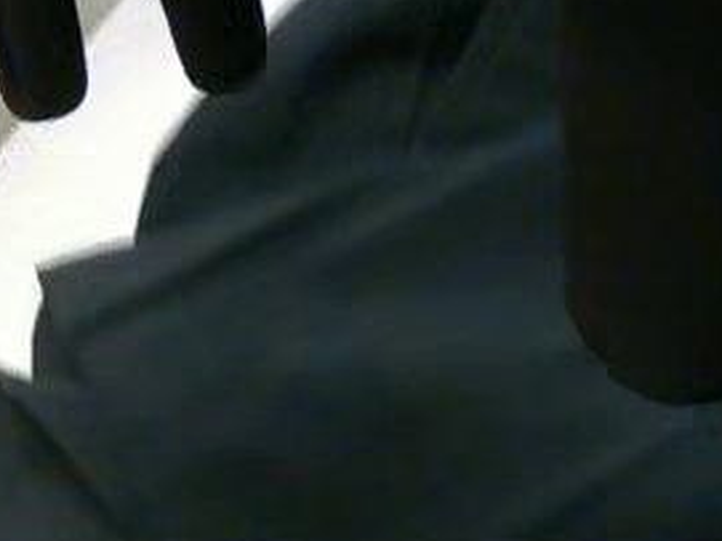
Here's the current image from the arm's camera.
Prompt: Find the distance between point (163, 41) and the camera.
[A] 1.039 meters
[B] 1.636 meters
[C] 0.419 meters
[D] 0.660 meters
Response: [D]

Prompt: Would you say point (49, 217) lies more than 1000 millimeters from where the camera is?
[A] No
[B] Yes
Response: [A]

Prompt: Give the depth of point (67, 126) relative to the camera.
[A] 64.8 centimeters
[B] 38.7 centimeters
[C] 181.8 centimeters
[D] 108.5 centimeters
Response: [A]

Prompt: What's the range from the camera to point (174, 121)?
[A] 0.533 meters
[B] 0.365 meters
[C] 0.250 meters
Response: [A]

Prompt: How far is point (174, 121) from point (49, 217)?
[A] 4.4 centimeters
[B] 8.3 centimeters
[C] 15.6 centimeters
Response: [B]

